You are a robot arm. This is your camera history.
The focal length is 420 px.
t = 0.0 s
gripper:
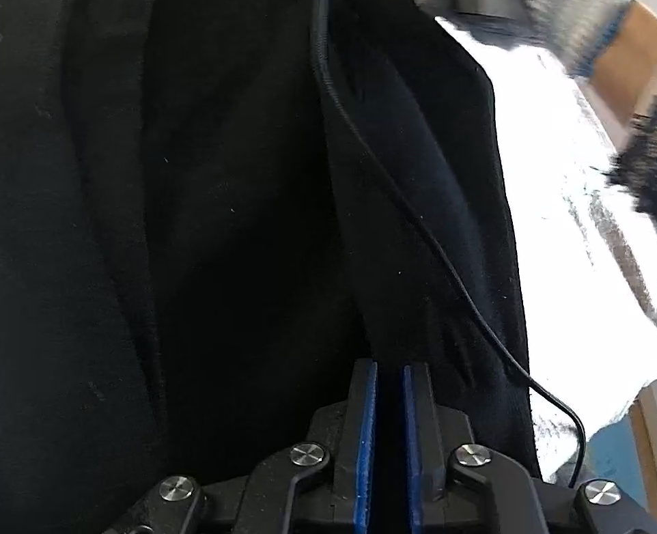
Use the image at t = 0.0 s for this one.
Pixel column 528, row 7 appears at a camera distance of eighteen centimetres.
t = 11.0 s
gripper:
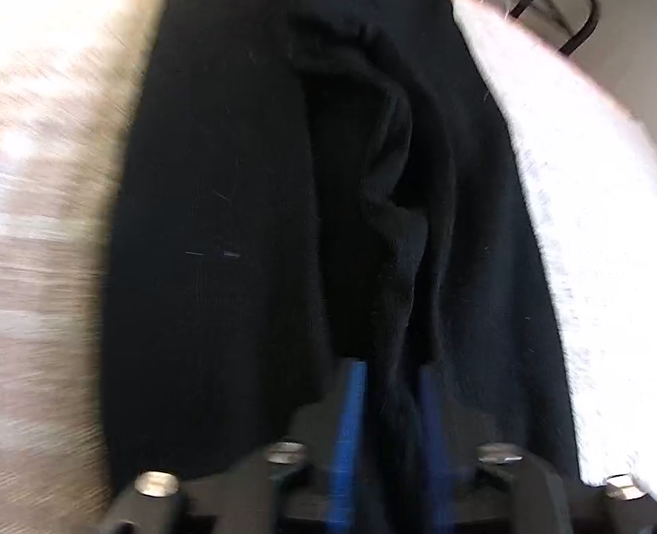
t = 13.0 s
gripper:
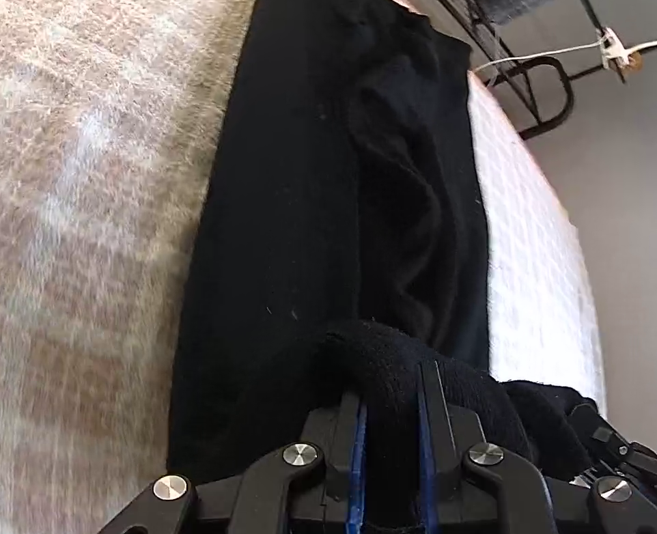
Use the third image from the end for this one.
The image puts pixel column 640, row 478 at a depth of eighty-one centimetres.
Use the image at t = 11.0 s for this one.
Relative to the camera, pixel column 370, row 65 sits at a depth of twenty-two centimetres.
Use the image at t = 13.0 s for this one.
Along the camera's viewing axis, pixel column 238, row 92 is twenty centimetres out.
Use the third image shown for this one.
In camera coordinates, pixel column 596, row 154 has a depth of one hundred forty-three centimetres.
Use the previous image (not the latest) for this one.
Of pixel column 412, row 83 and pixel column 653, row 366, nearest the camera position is pixel column 412, row 83.
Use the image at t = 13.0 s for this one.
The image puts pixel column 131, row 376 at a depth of fourteen centimetres.
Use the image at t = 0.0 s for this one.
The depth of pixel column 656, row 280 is thirty-eight centimetres.
